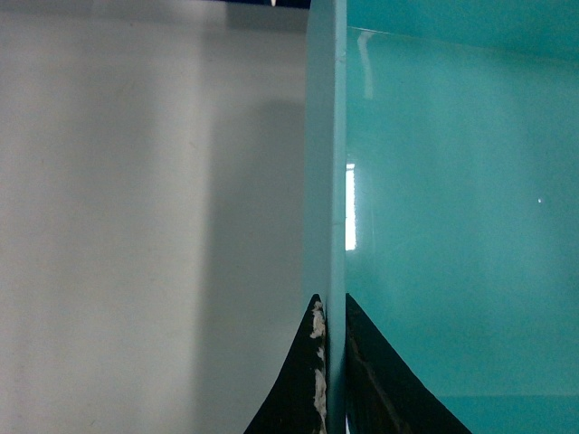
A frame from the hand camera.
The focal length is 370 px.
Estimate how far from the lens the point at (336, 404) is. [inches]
2.9
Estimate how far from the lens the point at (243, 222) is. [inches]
9.6
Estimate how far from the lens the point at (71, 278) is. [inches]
8.5
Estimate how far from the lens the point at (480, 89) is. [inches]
9.0
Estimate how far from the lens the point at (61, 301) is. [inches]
8.3
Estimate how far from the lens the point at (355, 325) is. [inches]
3.2
